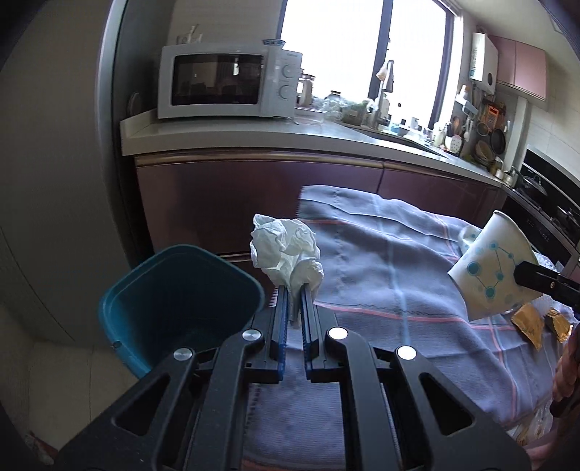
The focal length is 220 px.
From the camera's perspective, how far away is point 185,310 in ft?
1.237

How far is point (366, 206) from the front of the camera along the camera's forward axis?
0.383 meters

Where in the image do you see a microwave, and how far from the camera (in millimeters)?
(225, 85), 551 millimeters

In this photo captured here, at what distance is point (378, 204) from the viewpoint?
1.291ft

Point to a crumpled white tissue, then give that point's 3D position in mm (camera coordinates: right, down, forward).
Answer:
[286,250], at (-4, 10, 131)

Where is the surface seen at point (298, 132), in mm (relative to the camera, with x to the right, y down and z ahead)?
(15, -260, 534)

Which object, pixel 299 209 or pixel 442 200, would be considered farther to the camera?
pixel 442 200

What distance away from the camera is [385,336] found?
0.620 ft

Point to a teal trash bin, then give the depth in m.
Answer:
(174, 290), 0.348 m

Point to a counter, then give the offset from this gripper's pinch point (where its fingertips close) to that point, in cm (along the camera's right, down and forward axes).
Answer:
(326, 134), offset (9.6, -31.7, 45.5)

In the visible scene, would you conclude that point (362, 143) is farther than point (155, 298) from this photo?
Yes

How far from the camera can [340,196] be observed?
41.1cm

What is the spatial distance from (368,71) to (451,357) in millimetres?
1497

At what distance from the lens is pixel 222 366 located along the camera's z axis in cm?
5.7

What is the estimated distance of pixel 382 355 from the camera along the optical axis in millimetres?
68

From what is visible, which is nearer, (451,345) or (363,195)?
(451,345)

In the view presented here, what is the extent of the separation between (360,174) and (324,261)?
19.00 inches

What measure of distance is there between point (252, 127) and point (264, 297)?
0.439 m

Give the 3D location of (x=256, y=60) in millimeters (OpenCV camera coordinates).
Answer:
(-111, -524, 518)

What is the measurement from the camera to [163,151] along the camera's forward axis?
438 mm

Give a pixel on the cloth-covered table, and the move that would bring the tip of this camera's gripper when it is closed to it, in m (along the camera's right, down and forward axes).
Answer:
(399, 275), offset (0.140, 0.021, 0.136)

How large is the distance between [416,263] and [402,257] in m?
0.025
